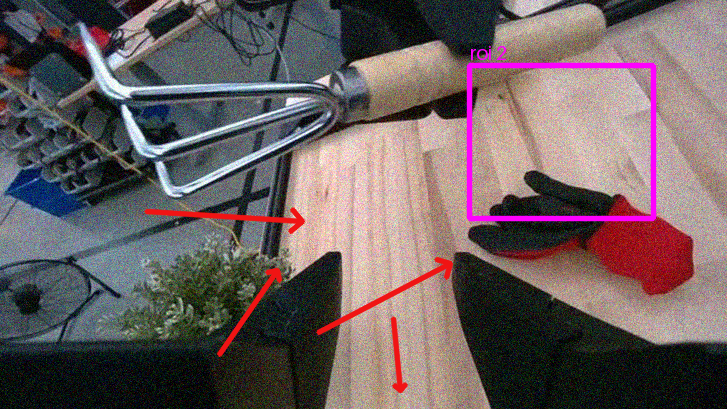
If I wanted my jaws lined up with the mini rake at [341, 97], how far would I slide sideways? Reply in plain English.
The left-right offset of the mini rake at [341, 97] with respect to the end effector is 0.7 inches left.
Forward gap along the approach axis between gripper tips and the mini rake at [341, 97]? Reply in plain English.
Along where the gripper points, the separation between its tips and the mini rake at [341, 97] is 0.5 inches.
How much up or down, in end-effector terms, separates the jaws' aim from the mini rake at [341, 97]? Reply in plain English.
The TCP, moving up or down in the tool frame to center on the mini rake at [341, 97], needs to go 1.9 inches up.
